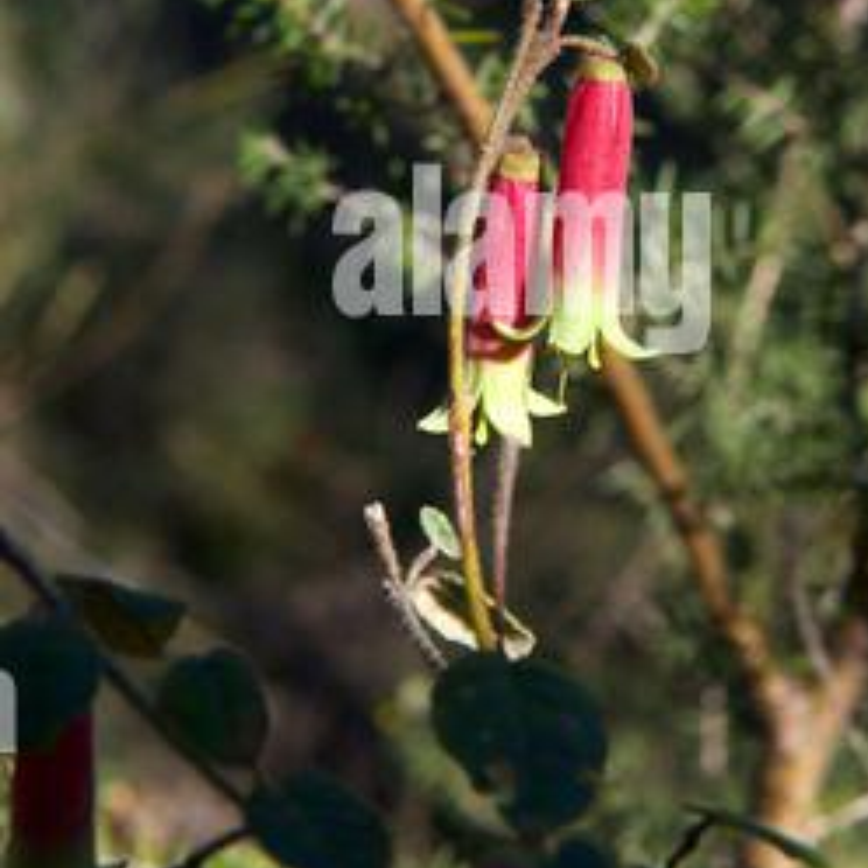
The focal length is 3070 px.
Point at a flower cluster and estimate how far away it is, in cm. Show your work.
Position in the image: (572, 257)
Endpoints: (484, 439), (614, 57)
Size in the image = √((614 - 484)² + (439 - 57)²) = 404 px
Physical size ≈ 4.1 cm
Depth = focal length · physical size / size in the image = 3070 · 4.1 / 404 = 31.2 cm
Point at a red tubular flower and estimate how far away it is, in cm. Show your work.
Position in the image: (505, 306)
Endpoints: (498, 432), (516, 141)
Size in the image = √((516 - 498)² + (432 - 141)²) = 292 px
Physical size ≈ 2.9 cm
Depth = focal length · physical size / size in the image = 3070 · 2.9 / 292 = 30.5 cm
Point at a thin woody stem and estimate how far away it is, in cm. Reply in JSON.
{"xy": [456, 327], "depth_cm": 28.1}
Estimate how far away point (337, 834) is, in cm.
27.6
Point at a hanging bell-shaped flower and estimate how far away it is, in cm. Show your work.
Position in the image: (593, 215)
Endpoints: (593, 365), (600, 57)
Size in the image = √((600 - 593)² + (365 - 57)²) = 308 px
Physical size ≈ 3.1 cm
Depth = focal length · physical size / size in the image = 3070 · 3.1 / 308 = 30.9 cm
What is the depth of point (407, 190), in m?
0.408
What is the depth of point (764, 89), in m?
0.454
